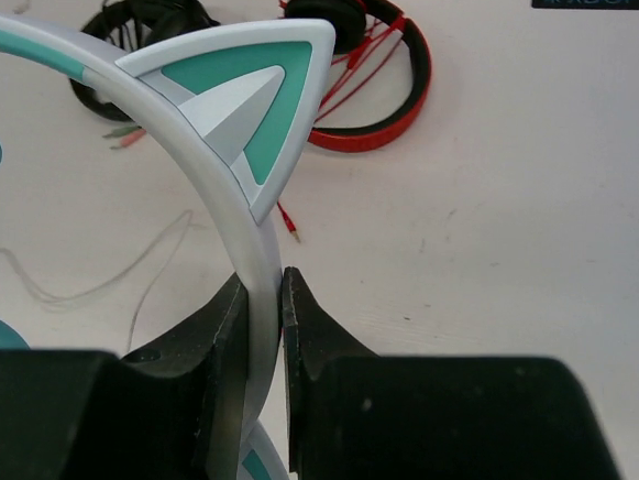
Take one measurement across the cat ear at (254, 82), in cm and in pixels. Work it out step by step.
Physical span ≈ 4.0 cm
Opposite edges: (198, 133), (324, 21)
Apparent span = sqrt((324 - 198)^2 + (133 - 21)^2) = 169 px
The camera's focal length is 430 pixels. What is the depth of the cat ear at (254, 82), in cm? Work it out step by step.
Depth = focal length * physical span / apparent span = 430 * 4.0 / 169 = 10.2 cm
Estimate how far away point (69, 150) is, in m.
0.541
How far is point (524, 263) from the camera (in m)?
0.377
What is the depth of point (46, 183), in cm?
53.1
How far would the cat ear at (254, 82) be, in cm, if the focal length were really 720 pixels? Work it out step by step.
Depth = focal length * physical span / apparent span = 720 * 4.0 / 169 = 17.0 cm
